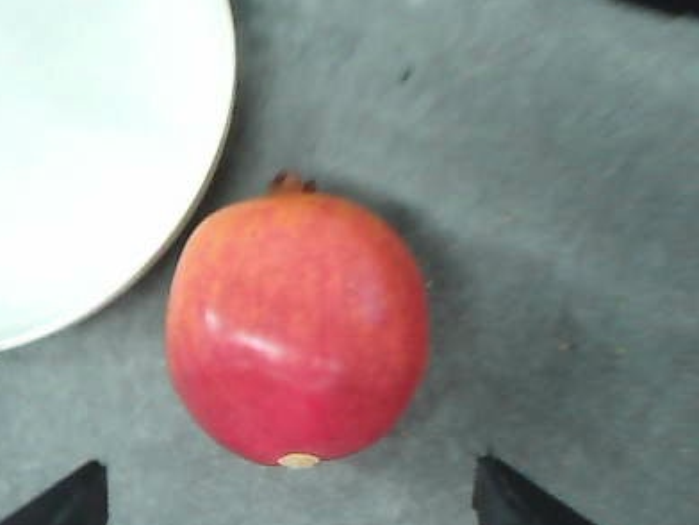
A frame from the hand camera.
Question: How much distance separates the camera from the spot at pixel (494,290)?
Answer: Around 26.5cm.

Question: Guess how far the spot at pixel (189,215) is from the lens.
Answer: The depth is 27.4cm.

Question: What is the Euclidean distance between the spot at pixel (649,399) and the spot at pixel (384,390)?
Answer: Looks like 8.8cm.

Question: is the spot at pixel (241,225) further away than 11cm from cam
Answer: yes

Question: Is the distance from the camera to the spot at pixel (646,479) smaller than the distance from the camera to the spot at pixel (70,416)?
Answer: yes

